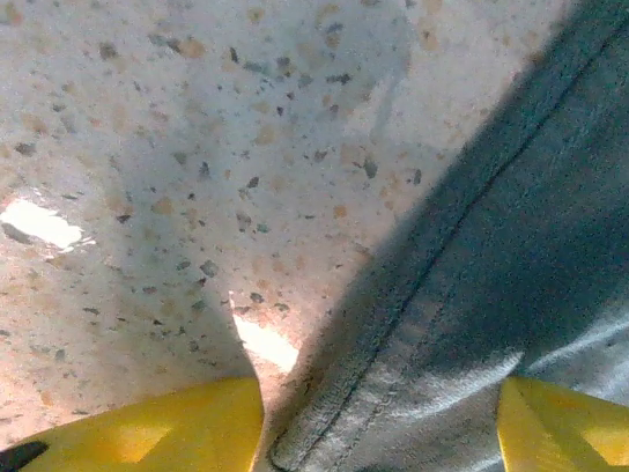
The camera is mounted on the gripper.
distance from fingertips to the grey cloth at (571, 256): 0.048 meters
